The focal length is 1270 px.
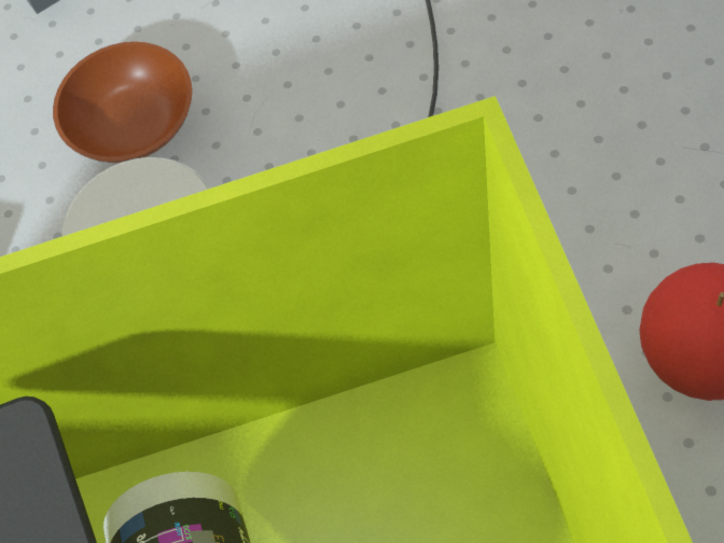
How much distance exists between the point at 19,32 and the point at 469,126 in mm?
435

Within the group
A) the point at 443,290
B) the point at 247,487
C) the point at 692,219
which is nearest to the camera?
the point at 443,290

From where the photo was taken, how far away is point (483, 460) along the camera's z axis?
0.655 meters

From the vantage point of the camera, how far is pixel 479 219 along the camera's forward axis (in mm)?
561

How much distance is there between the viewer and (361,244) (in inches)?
21.60

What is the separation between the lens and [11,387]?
0.566 m

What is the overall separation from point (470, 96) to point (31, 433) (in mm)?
363

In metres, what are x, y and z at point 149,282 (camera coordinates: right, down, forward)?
(-0.088, 0.005, 0.523)

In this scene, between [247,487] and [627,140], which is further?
[627,140]

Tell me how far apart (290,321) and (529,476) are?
0.154 m

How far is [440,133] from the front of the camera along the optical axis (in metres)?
0.493

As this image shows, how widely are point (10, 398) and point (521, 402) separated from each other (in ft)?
0.838

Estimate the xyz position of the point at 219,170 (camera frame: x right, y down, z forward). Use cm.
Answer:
(-8.5, -6.0, 75.7)

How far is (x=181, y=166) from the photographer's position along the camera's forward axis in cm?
60.3

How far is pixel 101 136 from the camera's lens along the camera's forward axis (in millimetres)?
774

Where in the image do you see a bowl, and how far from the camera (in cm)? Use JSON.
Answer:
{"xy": [123, 101], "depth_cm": 78.4}

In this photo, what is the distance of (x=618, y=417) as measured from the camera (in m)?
0.431
